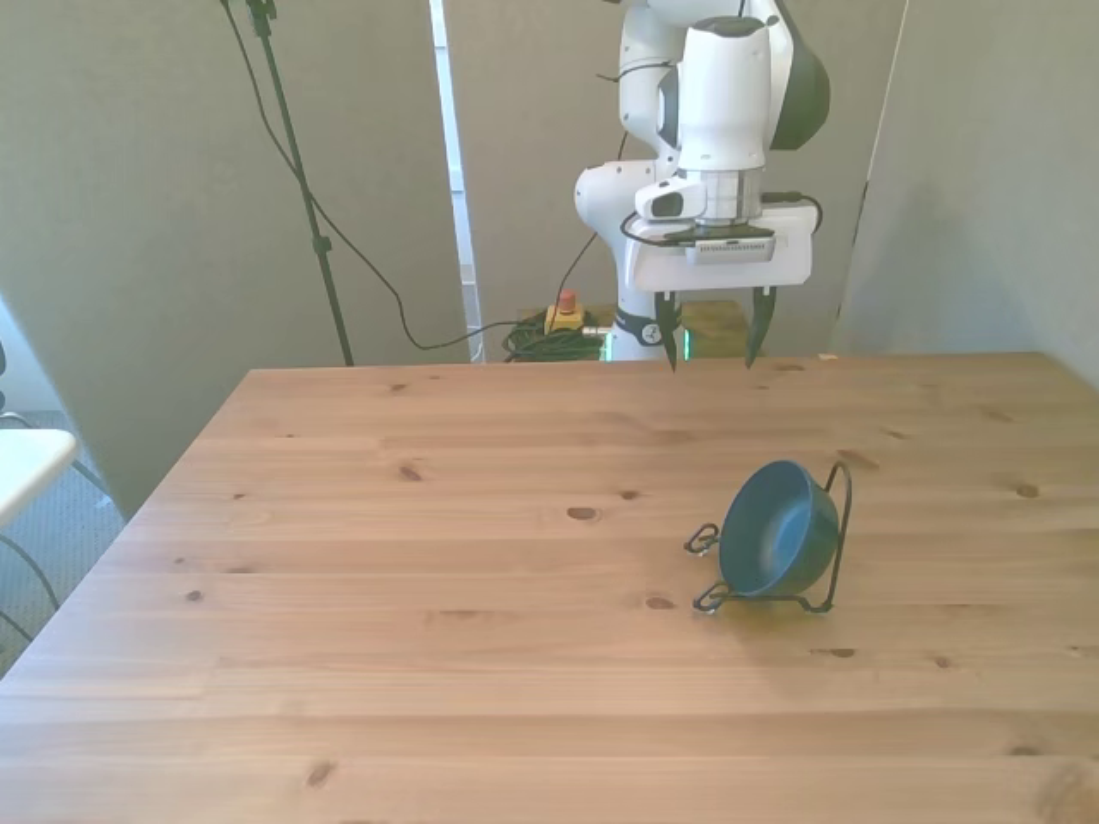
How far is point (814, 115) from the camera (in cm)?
70.5
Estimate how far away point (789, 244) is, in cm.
70.6
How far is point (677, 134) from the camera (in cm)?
69.3
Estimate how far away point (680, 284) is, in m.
0.72
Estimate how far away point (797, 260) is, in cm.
71.0
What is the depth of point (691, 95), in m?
0.64
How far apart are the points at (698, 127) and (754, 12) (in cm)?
23.6
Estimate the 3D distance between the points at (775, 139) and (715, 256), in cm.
14.5
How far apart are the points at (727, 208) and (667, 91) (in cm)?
13.8
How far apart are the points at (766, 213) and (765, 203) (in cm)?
1.1
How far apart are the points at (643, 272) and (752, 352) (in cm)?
16.1
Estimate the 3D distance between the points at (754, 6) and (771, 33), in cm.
4.8
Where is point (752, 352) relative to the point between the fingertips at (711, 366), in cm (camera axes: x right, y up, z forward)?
4.2, 1.4, -2.1
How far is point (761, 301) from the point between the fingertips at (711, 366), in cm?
9.4
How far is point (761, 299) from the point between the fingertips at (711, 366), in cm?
9.5
